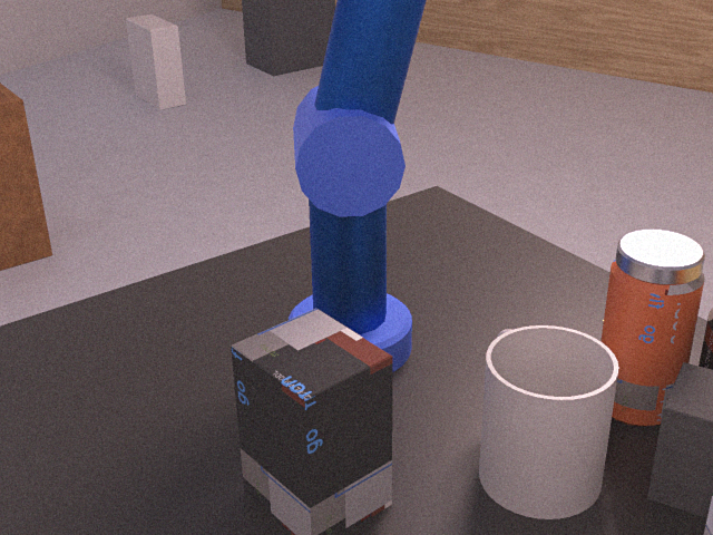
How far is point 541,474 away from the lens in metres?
0.61

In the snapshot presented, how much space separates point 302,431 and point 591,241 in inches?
82.82

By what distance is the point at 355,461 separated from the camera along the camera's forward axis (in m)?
0.59

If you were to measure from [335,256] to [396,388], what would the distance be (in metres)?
0.12

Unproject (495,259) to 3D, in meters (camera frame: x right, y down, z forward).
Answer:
(0.140, -0.008, 0.945)

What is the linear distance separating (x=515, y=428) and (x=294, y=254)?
41.2cm

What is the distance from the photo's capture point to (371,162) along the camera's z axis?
2.220 ft

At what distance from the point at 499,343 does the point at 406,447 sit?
4.49 inches

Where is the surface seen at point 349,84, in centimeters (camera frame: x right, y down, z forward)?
(-0.5, -12.9, 66.4)

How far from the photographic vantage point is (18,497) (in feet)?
2.14

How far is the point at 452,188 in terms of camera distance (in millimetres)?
2860

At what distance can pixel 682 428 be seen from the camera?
1.972 ft

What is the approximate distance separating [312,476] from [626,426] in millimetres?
269

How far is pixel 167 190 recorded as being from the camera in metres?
2.88

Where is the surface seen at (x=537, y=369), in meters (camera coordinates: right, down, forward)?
(0.129, 0.072, 0.666)

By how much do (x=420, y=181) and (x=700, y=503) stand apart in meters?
2.33

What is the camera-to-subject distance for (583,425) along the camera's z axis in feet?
1.93

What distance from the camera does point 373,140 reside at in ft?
2.19
